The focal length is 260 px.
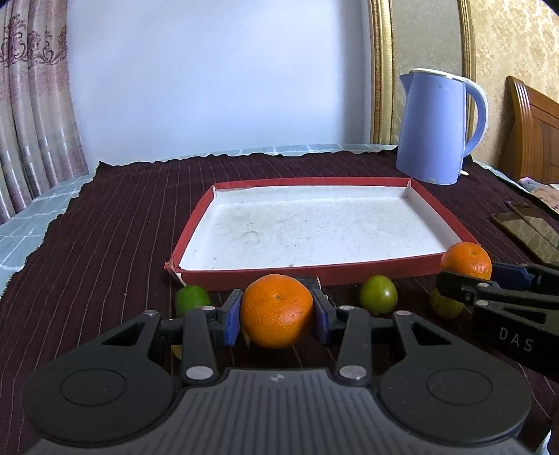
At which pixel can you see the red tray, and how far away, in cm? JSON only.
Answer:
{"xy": [307, 271], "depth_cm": 22.1}

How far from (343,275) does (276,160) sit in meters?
0.40

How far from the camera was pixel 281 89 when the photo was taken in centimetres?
81.3

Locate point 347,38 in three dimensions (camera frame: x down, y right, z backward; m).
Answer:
(-0.668, 0.241, -0.693)

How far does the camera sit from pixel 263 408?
0.158ft

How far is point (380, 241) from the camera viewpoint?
300 mm

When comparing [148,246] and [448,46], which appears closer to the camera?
[148,246]

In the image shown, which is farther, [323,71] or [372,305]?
[323,71]

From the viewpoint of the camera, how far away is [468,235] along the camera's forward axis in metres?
0.25

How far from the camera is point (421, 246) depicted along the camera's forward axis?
11.29 inches

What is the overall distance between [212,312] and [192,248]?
0.609 feet

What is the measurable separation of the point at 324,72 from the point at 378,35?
241mm

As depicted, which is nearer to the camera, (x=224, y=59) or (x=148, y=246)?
(x=148, y=246)

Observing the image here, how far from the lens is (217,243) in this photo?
0.31 meters

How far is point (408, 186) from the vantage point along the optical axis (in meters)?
0.39

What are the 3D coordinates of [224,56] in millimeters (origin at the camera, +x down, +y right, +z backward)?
(-613, -183, -748)

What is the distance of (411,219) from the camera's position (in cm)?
33.9

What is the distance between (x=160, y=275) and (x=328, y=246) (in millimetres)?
191
